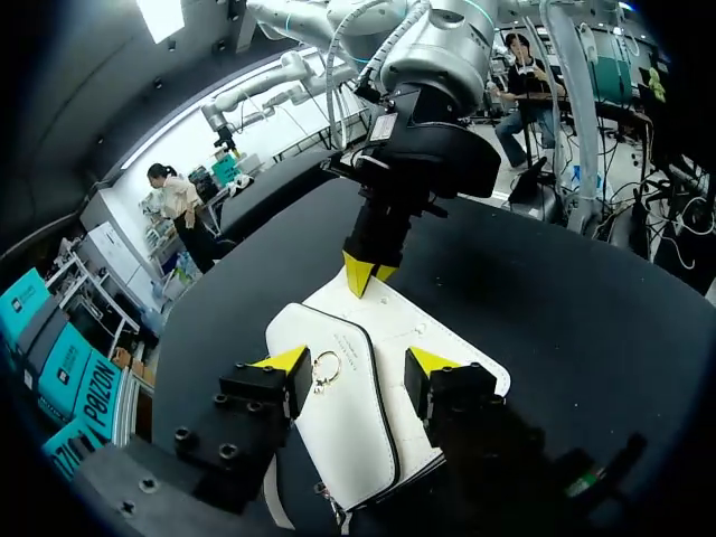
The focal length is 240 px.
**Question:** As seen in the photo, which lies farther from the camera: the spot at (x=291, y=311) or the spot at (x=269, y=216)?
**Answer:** The spot at (x=269, y=216) is further away.

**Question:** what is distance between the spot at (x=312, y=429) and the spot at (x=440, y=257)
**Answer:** ~22.6cm

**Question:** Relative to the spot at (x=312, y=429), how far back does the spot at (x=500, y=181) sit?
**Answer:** The spot at (x=500, y=181) sits 149.5cm further back.

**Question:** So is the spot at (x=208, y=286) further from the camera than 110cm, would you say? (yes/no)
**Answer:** No.

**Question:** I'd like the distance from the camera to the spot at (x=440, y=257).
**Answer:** About 27.2cm from the camera.

